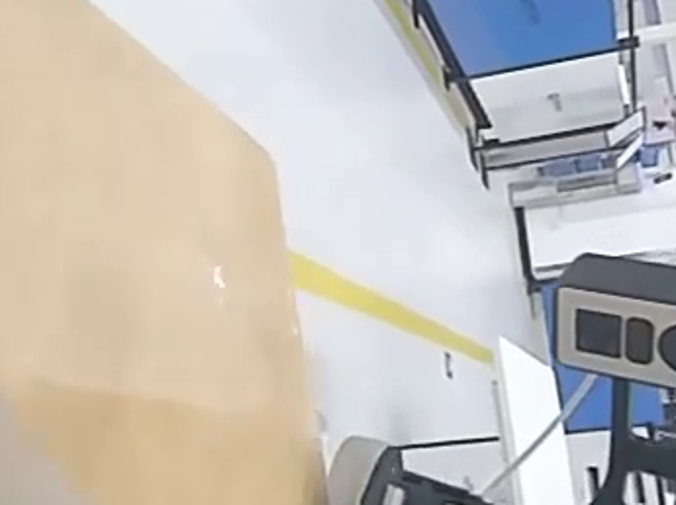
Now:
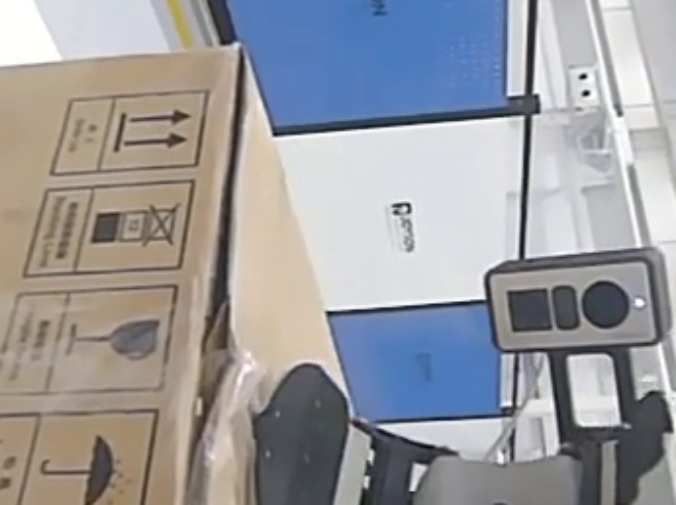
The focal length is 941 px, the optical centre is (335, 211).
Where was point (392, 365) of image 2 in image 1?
[493, 11]
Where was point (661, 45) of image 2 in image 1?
out of view
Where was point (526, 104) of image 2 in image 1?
out of view
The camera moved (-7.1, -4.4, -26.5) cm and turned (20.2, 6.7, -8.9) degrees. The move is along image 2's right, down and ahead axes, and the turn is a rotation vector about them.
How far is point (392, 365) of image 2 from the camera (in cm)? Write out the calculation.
Match in image 1: (493, 11)
Lens distortion: small
Without the rotation = (493, 11) rotated by (-20.2, -6.7, 8.9) degrees = (383, 364)
Disparity in x = 383 - 392 = -9 px, too small to triangulate
Estimated depth ~ 484.0 cm
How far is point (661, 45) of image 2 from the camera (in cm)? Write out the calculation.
Match in image 1: out of view, so can't triangulate
Estimated depth ~ 805.4 cm
